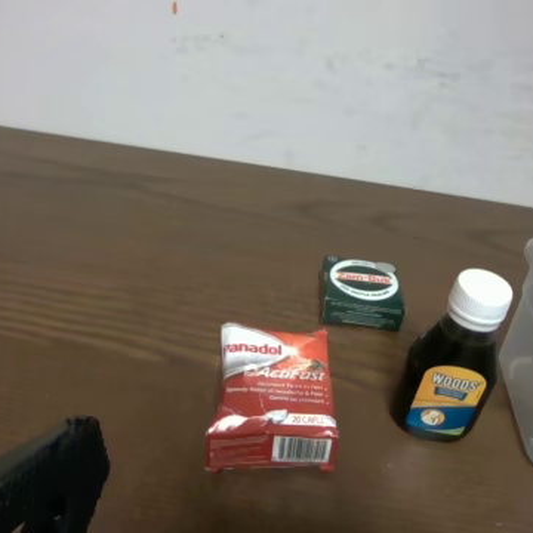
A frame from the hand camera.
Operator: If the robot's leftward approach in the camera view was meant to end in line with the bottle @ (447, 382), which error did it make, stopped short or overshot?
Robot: overshot
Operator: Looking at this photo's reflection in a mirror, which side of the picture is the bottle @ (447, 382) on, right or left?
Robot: left
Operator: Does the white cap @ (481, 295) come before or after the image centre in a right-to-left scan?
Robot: before
